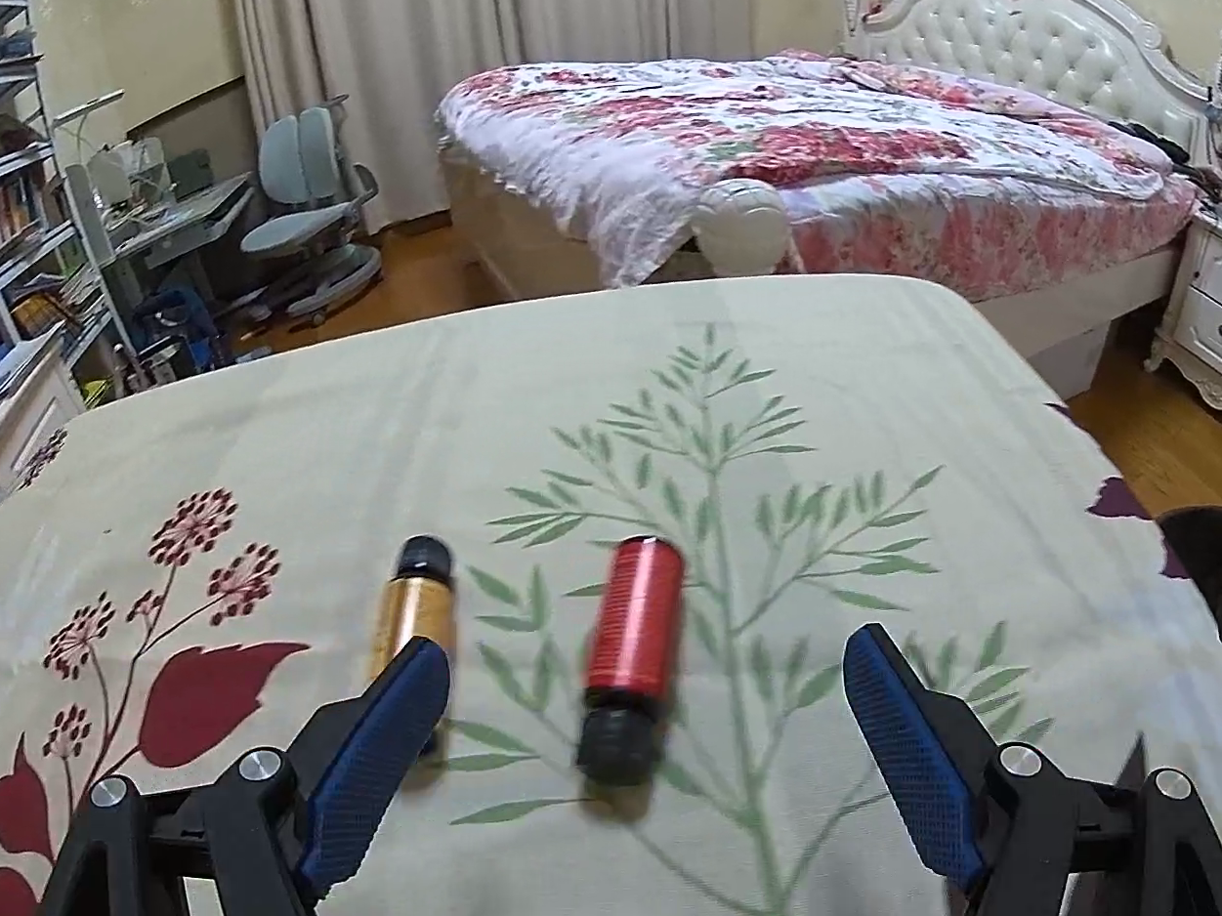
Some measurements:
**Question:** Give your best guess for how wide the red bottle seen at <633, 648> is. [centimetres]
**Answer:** 2.2 cm

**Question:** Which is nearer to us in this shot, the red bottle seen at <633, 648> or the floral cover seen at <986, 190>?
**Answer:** the red bottle

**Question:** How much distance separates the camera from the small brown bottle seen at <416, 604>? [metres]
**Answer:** 0.169 m

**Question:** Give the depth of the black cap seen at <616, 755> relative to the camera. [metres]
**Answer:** 0.138 m

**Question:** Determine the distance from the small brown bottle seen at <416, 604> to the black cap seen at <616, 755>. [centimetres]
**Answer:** 7.5 cm

